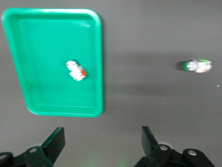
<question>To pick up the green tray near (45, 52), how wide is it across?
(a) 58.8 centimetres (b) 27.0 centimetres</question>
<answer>(b)</answer>
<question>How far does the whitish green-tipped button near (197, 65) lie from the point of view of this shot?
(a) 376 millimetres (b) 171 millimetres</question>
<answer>(a)</answer>
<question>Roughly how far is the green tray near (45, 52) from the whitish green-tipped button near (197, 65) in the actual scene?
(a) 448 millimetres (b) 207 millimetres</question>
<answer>(a)</answer>
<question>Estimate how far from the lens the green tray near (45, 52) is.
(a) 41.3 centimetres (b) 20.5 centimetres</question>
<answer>(a)</answer>
